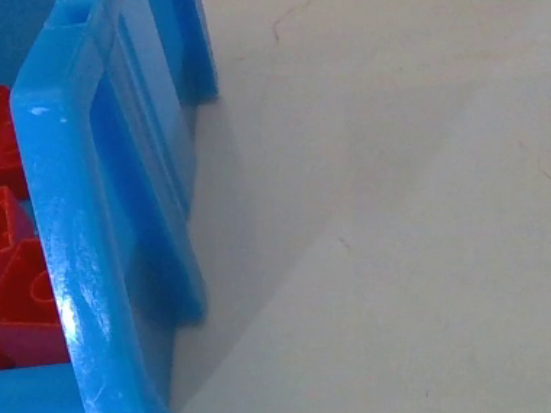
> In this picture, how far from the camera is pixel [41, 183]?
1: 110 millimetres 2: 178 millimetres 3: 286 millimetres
1
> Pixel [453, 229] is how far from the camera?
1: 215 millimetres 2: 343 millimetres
1
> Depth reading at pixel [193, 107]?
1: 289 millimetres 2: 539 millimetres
1
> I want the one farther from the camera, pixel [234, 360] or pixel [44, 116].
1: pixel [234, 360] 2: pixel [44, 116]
1
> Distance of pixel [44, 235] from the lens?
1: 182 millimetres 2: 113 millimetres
2
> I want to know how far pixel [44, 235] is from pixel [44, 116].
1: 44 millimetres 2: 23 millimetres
2
